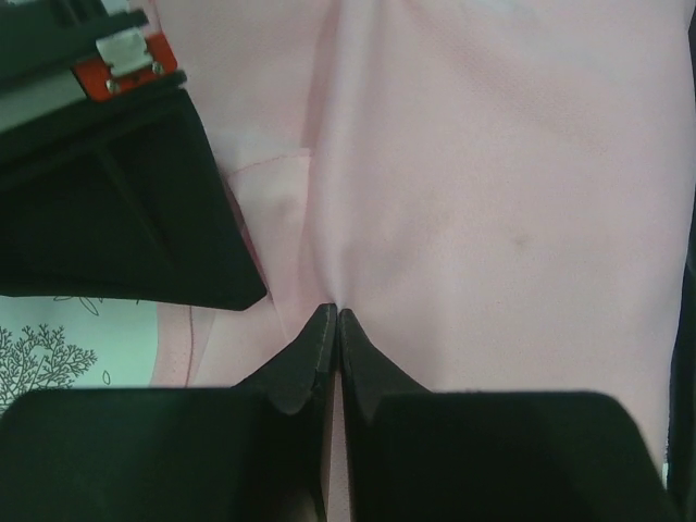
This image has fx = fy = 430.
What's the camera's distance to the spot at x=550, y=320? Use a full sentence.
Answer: The distance from the camera to the spot at x=550, y=320 is 16.5 centimeters.
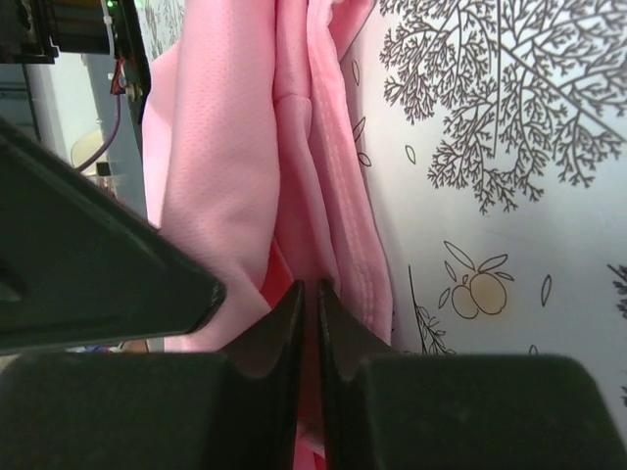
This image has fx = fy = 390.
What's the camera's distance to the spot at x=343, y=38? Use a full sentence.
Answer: The distance from the camera to the spot at x=343, y=38 is 11.6 centimeters.
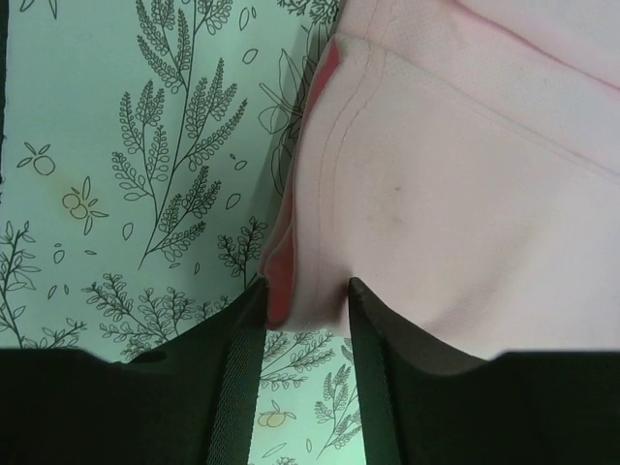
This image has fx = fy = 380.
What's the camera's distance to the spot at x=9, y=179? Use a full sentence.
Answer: The distance from the camera to the spot at x=9, y=179 is 11.3 centimeters.
